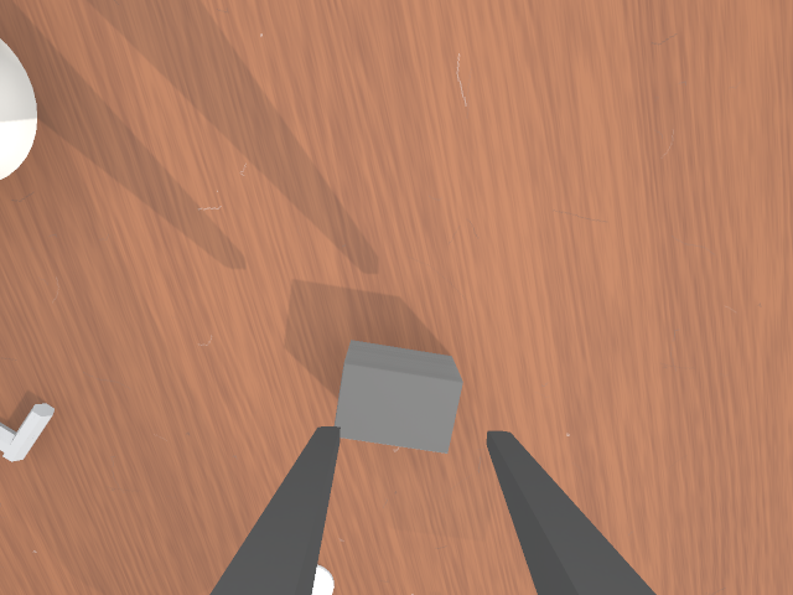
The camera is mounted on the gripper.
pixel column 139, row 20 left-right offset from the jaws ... left 9.8 cm
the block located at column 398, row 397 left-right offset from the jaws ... left 0.4 cm
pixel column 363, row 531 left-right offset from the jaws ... left 2.0 cm
